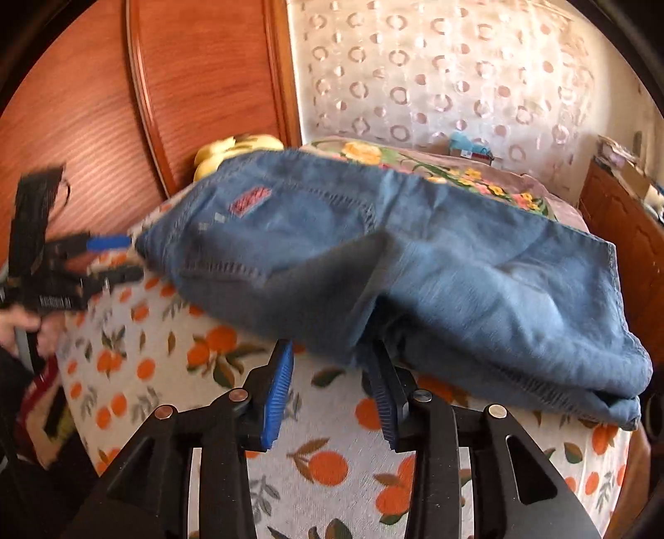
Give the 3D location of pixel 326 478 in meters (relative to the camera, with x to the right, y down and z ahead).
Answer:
(-0.003, 0.111, 0.115)

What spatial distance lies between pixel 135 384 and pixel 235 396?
0.167m

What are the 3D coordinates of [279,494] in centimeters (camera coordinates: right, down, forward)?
(-2.9, 11.9, 10.7)

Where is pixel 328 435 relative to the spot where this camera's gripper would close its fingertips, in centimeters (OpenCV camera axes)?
(-0.3, 5.6, 0.8)

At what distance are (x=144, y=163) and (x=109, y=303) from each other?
65.8 cm

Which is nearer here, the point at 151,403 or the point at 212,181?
the point at 151,403

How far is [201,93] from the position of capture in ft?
2.170

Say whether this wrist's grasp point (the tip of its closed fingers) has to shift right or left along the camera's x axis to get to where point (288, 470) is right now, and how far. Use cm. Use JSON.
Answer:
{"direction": "left", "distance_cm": 2.6}

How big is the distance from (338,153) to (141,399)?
3.811 ft

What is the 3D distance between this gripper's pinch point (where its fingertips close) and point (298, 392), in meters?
0.053

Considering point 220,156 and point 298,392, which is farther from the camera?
point 220,156

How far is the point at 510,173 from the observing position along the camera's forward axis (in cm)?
96.0

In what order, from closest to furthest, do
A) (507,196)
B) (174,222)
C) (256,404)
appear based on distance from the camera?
1. (256,404)
2. (174,222)
3. (507,196)

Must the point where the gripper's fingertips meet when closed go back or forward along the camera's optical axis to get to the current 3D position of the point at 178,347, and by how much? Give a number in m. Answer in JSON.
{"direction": "forward", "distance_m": 0.059}

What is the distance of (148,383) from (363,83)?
206.0 cm

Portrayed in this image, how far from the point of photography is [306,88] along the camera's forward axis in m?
1.674

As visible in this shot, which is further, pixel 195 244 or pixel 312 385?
pixel 195 244

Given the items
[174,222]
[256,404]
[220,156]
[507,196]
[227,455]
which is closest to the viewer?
[227,455]

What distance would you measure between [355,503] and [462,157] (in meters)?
1.780

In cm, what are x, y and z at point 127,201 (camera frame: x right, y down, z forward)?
(-65.4, -25.5, 61.3)

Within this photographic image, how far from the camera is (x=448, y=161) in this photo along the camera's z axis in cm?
105.5

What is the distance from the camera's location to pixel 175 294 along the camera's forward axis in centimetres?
23.2

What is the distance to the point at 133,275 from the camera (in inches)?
8.30

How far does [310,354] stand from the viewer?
0.584ft

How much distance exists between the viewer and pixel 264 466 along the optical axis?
12.1 cm

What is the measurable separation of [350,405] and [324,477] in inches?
1.97

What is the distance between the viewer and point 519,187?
89.3 cm
